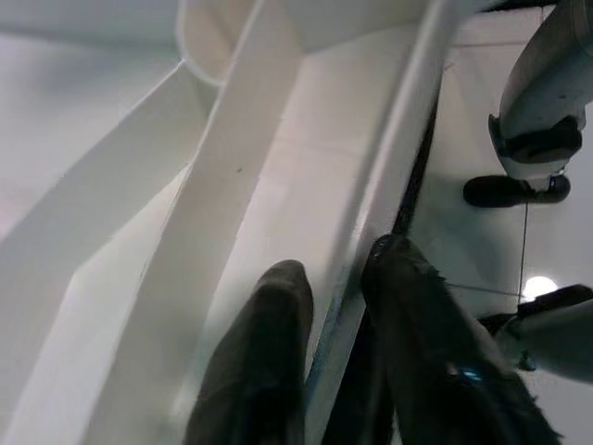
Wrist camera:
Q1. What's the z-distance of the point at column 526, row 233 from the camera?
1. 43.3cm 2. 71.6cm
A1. 2

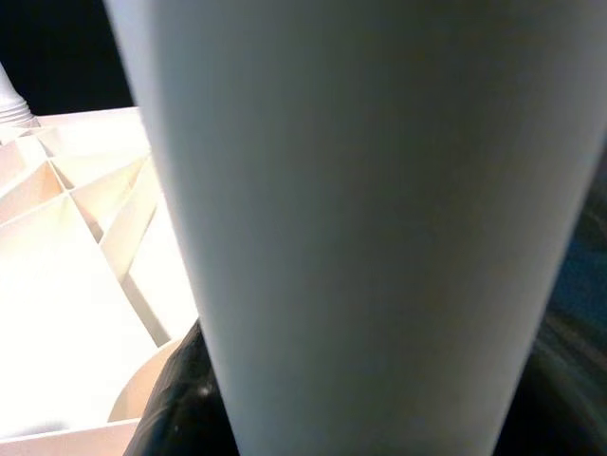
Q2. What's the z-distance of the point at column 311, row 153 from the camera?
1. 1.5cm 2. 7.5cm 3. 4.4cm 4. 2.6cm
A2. 3

